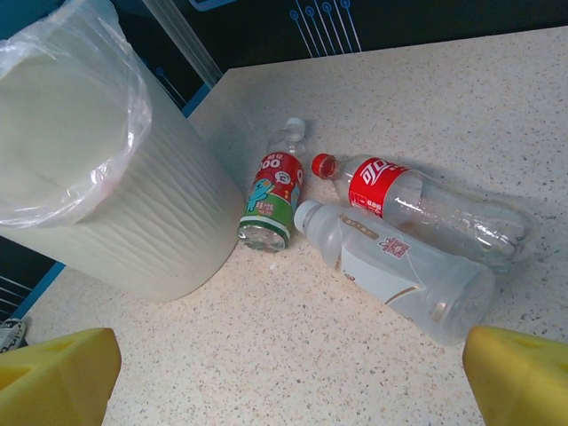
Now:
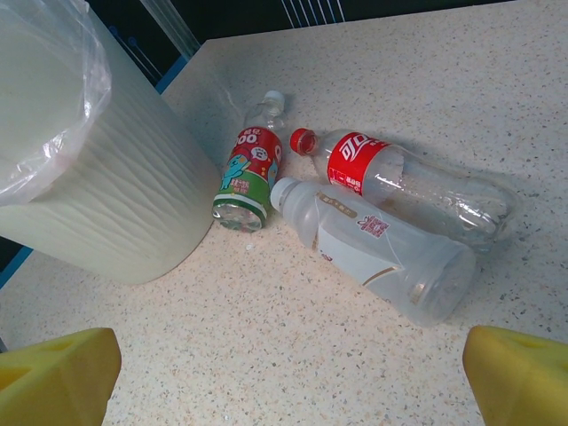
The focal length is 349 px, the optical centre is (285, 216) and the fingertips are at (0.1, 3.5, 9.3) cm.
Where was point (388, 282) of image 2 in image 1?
[410, 301]
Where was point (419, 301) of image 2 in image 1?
[441, 320]
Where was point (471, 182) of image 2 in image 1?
[489, 205]
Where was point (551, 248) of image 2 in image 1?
out of view
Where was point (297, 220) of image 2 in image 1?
[321, 241]
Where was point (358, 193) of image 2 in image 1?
[378, 215]
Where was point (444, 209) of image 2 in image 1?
[462, 230]
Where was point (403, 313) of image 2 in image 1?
[425, 332]
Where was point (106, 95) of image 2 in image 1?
[147, 126]
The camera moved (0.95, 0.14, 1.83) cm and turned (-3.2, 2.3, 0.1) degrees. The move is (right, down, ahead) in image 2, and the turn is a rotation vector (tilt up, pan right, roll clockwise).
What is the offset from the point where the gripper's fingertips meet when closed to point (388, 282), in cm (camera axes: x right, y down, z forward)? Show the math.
In image 1: (410, 301)
Lens distortion: small
With the camera's turn undone = (410, 301) rotated by (3.2, -2.3, -0.1) degrees = (393, 279)
Parallax in x = 393 − 388 = 5 px, too small to triangulate
Estimated depth ≈ 24.5 cm
Right of the camera = (x − centre x) × depth / focal length = (388 − 285) × 24.5 / 349 = 7.2 cm
Down from the camera = (y − centre y) × depth / focal length = (282 − 216) × 24.5 / 349 = 4.6 cm
From the fingertips = (right, down, depth) − fingertips = (7.2, 4.6, 24.5) − (0.1, 3.5, 9.3) = (7.1, 1.1, 15.2) cm
Is that point where the fingertips would close? no
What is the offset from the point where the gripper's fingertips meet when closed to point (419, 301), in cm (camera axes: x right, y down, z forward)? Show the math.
In image 1: (441, 320)
Lens distortion: small
With the camera's turn undone = (441, 320) rotated by (3.2, -2.3, -0.1) degrees = (422, 297)
Parallax in y = 297 − 301 = -4 px, too small to triangulate
Estimated depth ≈ 22.7 cm
Right of the camera = (x − centre x) × depth / focal length = (419 − 285) × 22.7 / 349 = 8.7 cm
Down from the camera = (y − centre y) × depth / focal length = (301 − 216) × 22.7 / 349 = 5.5 cm
From the fingertips = (right, down, depth) − fingertips = (8.7, 5.5, 22.7) − (0.1, 3.5, 9.3) = (8.6, 2.0, 13.4) cm
Is that point where the fingertips would close? no
